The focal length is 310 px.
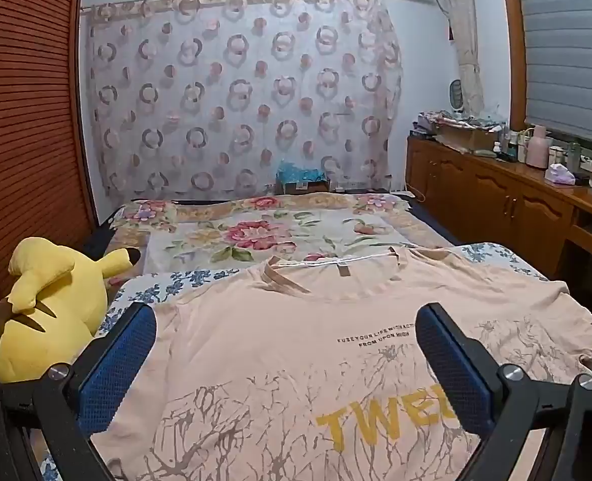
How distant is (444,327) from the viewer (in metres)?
0.089

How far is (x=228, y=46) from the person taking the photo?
171.5 cm

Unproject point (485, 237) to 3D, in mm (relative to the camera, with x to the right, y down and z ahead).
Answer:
(1061, 1, 1521)

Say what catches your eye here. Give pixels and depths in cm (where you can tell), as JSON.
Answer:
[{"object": "floral blanket", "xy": [273, 234], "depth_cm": 119.7}, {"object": "yellow plush toy", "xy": [40, 309], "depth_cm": 42.5}, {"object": "wooden cabinet", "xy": [508, 194], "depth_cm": 130.4}, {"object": "pale peach T-shirt", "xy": [292, 365], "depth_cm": 29.2}, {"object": "slatted wooden wardrobe", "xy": [5, 109]}]

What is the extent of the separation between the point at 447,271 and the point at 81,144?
133.7 centimetres

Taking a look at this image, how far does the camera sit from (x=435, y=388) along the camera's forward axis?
25.2cm

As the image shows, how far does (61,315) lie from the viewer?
1.507 feet

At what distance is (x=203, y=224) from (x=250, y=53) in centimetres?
125.2

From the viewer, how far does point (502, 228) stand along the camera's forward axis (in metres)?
1.372

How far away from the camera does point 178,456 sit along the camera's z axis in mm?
191

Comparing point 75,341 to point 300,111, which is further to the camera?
point 300,111

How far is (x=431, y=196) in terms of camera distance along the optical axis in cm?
202.1

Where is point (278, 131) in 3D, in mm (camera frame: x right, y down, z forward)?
(-118, -732, 2019)

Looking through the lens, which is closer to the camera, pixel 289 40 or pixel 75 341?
pixel 75 341

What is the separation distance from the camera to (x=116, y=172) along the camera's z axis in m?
1.902

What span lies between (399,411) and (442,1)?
2.713 metres

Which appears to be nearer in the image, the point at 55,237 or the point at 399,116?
the point at 55,237

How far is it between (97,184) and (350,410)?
7.460 feet
